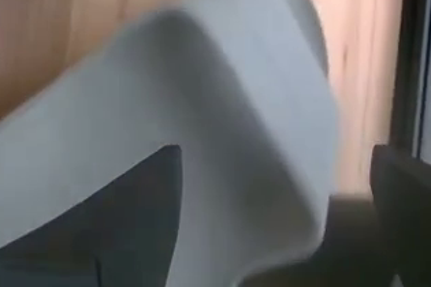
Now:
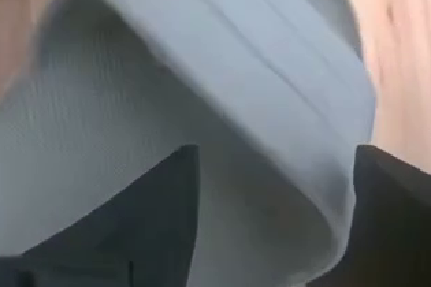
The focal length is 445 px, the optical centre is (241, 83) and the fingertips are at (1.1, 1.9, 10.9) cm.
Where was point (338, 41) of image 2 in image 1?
[320, 72]
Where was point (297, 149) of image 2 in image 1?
[302, 150]
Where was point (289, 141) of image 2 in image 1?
[298, 142]
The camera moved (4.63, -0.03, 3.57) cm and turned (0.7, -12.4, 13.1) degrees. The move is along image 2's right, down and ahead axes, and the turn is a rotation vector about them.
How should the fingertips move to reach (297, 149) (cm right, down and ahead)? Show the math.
In image 1: (302, 150)
Lens distortion: small
Without the rotation = (302, 150) rotated by (-0.7, 12.4, -13.1) degrees = (420, 132)
Shift in x = 420 - 297 = 123 px
Pixels from centre = 420 - 241 = 179 px
Depth = (focal length * move right - pixels from centre * move ahead) / shift = (445 * 4.63 - 179 * 3.57) / 123 = (2060.35 - 639.03) / 123 = 1421.32 / 123 = 11.6 cm
Right of the camera = (x - centre x) * depth / focal length = (297 - 241) * 11.6 / 445 = 1.5 cm
Down from the camera = (y - centre y) * depth / focal length = (149 - 83) * 11.6 / 445 = 1.7 cm
From the fingertips = (right, down, depth) - fingertips = (1.5, 1.7, 11.6) - (1.1, 1.9, 10.9) = (0.4, -0.2, 0.7) cm
Between the fingers? maybe
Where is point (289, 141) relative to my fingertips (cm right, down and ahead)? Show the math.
In image 1: (298, 142)
Lens distortion: small
Without the rotation = (298, 142) rotated by (-0.7, 12.4, -13.1) degrees = (413, 124)
Shift in x = 413 - 289 = 124 px
Pixels from centre = 413 - 241 = 172 px
Depth = (focal length * move right - pixels from centre * move ahead) / shift = (445 * 4.63 - 172 * 3.57) / 124 = (2060.35 - 614.04) / 124 = 1446.31 / 124 = 11.7 cm
Right of the camera = (x - centre x) * depth / focal length = (289 - 241) * 11.7 / 445 = 1.3 cm
Down from the camera = (y - centre y) * depth / focal length = (141 - 83) * 11.7 / 445 = 1.5 cm
From the fingertips = (right, down, depth) - fingertips = (1.3, 1.5, 11.7) - (1.1, 1.9, 10.9) = (0.2, -0.4, 0.8) cm
Between the fingers? maybe
